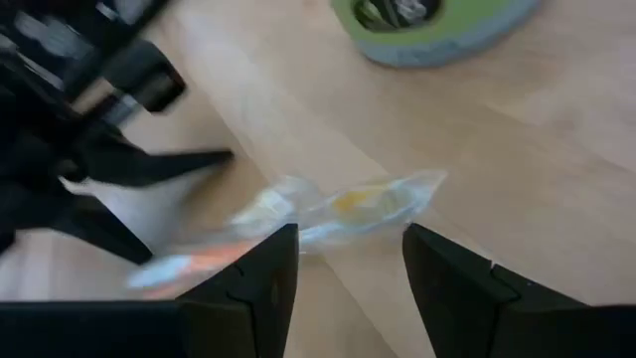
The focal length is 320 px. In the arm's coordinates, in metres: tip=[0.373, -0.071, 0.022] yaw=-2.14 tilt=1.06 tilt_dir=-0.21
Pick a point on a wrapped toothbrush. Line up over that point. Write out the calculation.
Wrapped toothbrush: pixel (347, 211)
Where the gripper would land: (380, 259)
Gap right in the image ≈ -0.013 m
Gap up in the image ≈ 0.025 m
Image right, in the arm's axes = (cos(yaw), sin(yaw)) = (cos(-2.14), sin(-2.14)) = (-0.539, -0.842)
Image up, in the arm's axes = (-sin(yaw), cos(yaw)) = (0.842, -0.539)
Move = gap right * image right + gap up * image up = -0.013 * (-0.539, -0.842) + 0.025 * (0.842, -0.539) = (0.028, -0.003) m
Goal = tip + move = (0.373, -0.071) + (0.028, -0.003) = (0.401, -0.074) m
Distance to move = sqrt(0.028^2 + (-0.003)^2) = 0.028 m
Lined up before the move (within 0.02 m)? 0.028 >= 0.02, so no
